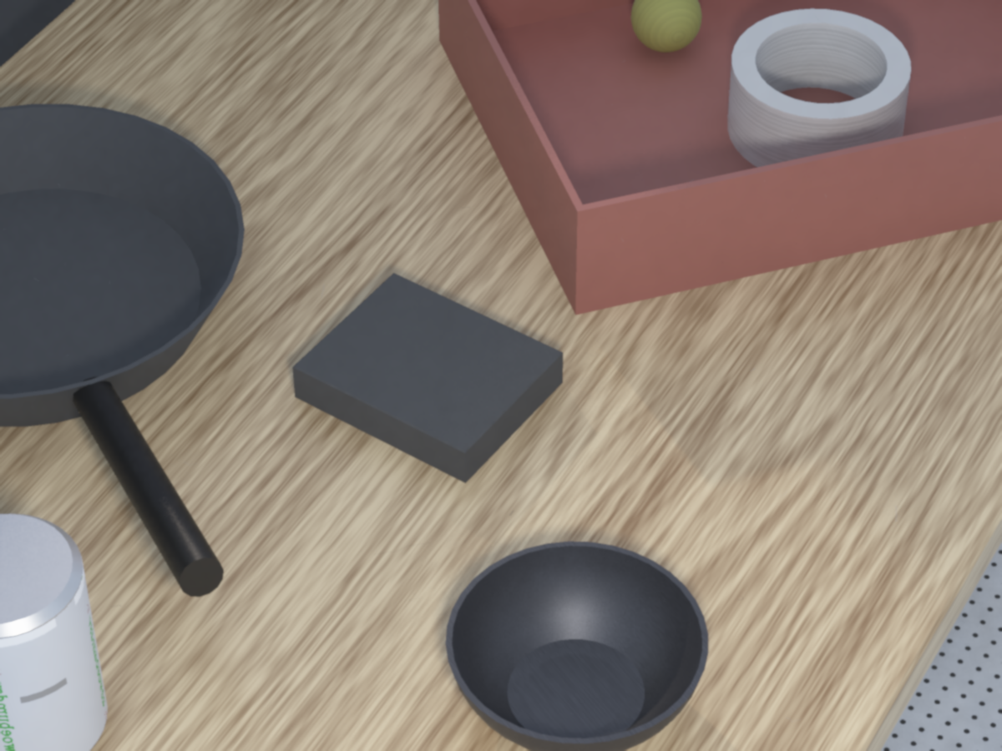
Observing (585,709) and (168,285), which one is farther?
(168,285)

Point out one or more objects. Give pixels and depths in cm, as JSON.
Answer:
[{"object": "box", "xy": [428, 376], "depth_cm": 140.1}]

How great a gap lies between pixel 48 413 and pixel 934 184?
1.645 ft

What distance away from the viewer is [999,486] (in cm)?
137.5

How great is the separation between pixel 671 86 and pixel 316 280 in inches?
10.45

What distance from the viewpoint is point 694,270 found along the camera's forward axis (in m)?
1.474

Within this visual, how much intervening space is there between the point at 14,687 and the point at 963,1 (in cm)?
78.6

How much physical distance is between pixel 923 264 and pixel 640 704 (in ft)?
1.177

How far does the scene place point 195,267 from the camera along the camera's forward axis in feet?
4.897

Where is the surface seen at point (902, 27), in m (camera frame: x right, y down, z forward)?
(0.247, -0.214, 1.648)

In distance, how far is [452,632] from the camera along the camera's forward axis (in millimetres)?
1250

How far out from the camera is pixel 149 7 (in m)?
1.672

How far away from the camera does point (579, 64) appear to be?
1.624 m

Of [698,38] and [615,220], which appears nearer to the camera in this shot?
[615,220]

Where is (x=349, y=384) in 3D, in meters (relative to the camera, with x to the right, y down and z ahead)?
(-0.079, 0.005, 1.397)

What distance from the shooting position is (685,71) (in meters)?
1.618

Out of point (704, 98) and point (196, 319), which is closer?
point (196, 319)

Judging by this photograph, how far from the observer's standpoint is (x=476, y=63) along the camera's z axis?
1565 millimetres
